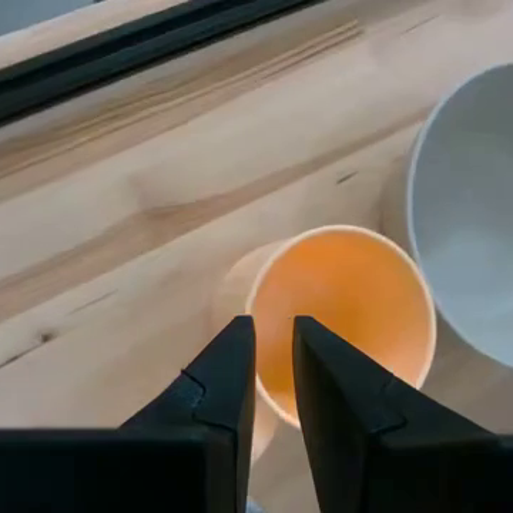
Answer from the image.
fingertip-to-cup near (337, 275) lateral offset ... 39mm to the right
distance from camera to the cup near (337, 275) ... 226mm
